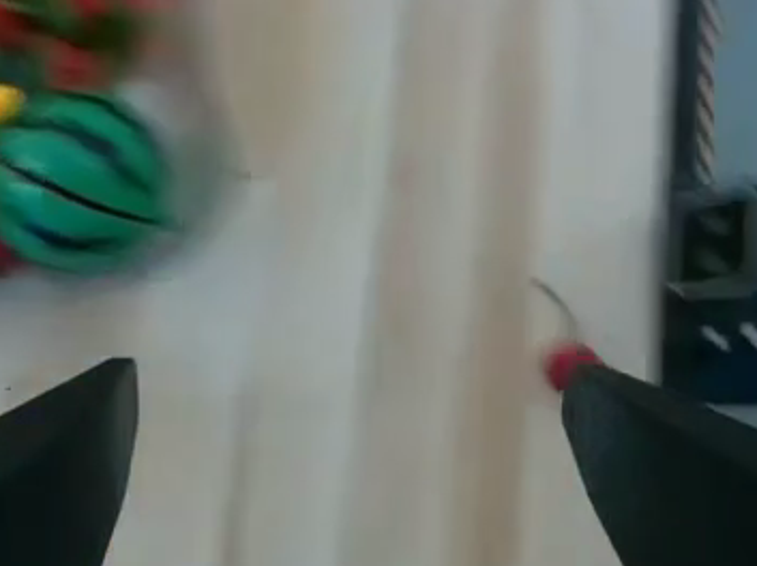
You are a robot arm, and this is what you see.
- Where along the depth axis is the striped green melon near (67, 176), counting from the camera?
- Approximately 21.1 centimeters
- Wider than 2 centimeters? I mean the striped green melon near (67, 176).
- Yes
